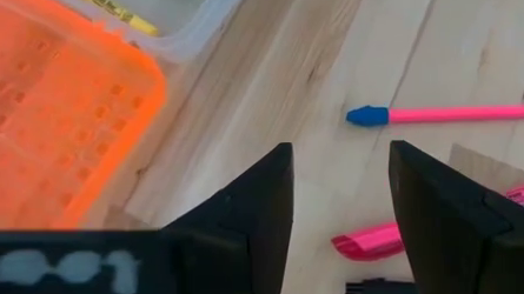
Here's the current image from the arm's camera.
From the camera's view, the space between the pink pencil at column 497, row 115 and the pink marker at column 375, row 241 lies on which side of the pink pencil at column 497, row 115, right or left?
Left
If I'm facing the camera, should I look to my right or left of the pink marker at column 375, row 241 to find the pink pencil at column 497, row 115?
Left
If you pan a magnifier downward starting at the photo's top edge, which of the pink marker at column 375, row 241 or the pink pencil at column 497, row 115 does it pass over first?
The pink pencil
